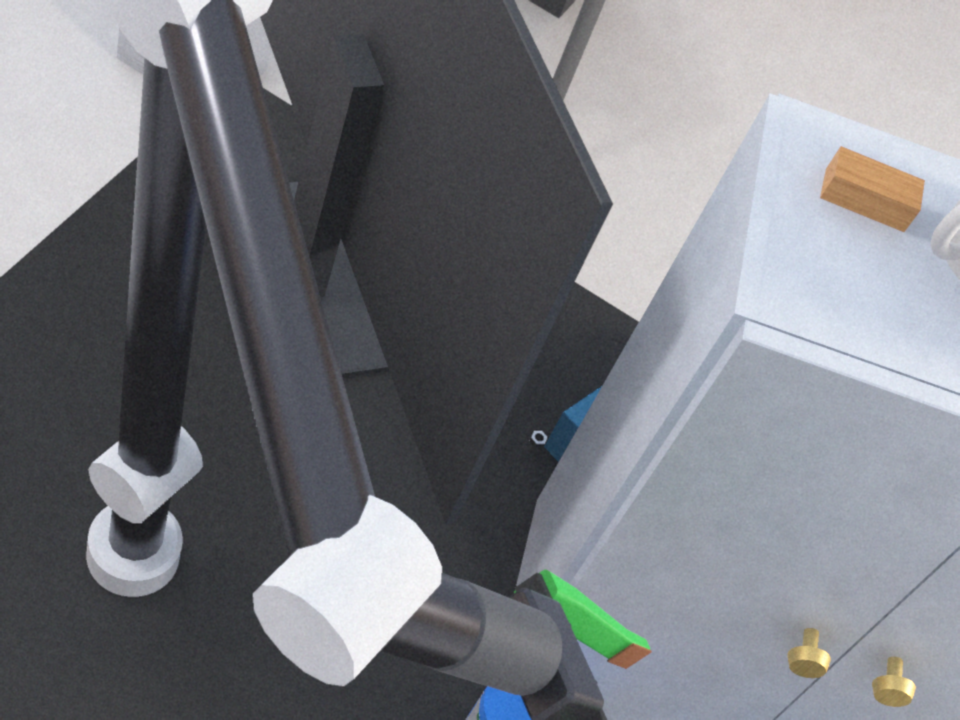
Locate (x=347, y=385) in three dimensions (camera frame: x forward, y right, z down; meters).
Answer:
(1.319, -0.117, 0.022)

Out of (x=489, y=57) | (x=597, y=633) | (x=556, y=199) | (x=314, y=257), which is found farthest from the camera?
(x=314, y=257)

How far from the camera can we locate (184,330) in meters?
0.92

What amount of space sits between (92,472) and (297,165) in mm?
489

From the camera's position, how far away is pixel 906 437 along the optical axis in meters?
0.82

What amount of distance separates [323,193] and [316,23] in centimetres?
15.4

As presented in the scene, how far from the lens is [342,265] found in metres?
1.38

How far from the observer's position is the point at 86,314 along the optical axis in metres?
1.29

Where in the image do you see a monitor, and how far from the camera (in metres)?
[436, 206], 1.085 metres

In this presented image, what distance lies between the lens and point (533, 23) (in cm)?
263.3

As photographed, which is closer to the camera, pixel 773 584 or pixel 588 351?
pixel 773 584

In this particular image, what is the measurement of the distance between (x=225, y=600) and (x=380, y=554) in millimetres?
599

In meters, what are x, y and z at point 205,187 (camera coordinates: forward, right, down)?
(0.674, -0.123, -0.078)

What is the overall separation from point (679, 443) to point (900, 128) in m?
2.02

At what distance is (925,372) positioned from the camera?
2.645ft

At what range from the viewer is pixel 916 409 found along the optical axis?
0.80 metres

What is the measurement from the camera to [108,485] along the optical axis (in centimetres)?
104.9

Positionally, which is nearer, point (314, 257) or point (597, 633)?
point (597, 633)
